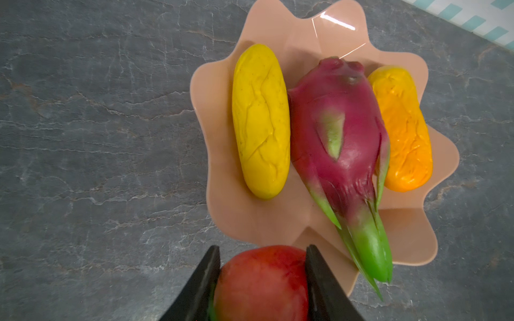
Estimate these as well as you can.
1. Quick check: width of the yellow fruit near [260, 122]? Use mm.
46
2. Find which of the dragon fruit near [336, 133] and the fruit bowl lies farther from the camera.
fruit bowl
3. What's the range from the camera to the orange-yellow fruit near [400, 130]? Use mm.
165
